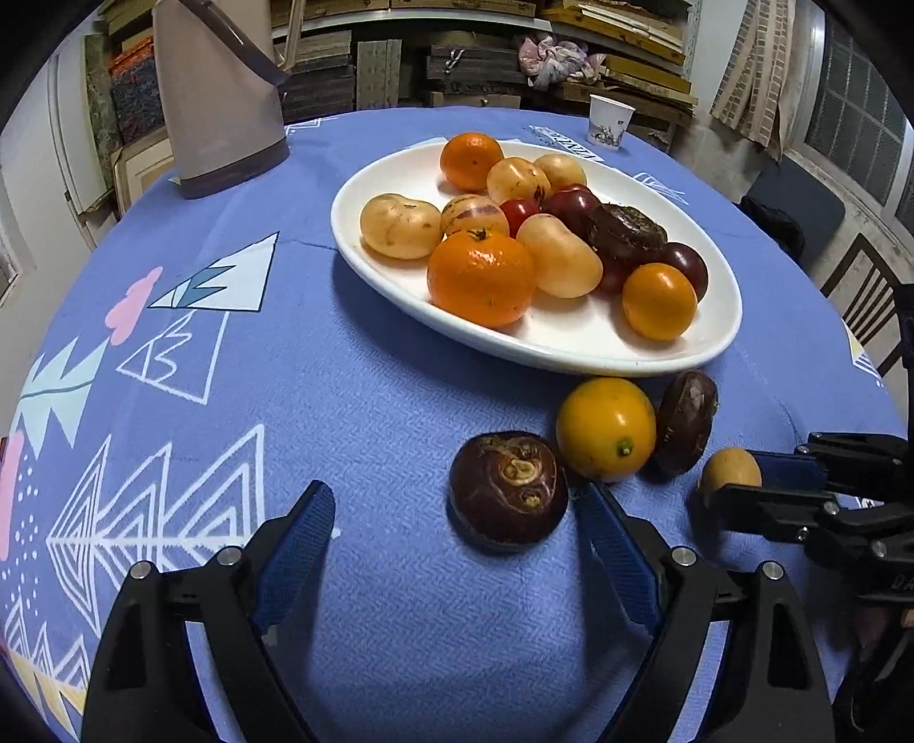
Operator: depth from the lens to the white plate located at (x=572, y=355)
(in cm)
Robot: Close to 11.3 centimeters.
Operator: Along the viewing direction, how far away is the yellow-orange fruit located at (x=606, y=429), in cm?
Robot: It's roughly 10.3 centimeters from the lens.
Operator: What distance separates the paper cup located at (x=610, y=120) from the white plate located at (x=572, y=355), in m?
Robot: 0.504 meters
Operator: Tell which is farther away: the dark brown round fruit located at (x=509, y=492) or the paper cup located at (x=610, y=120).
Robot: Probably the paper cup.
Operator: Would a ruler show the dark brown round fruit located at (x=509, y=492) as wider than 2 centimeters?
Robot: yes
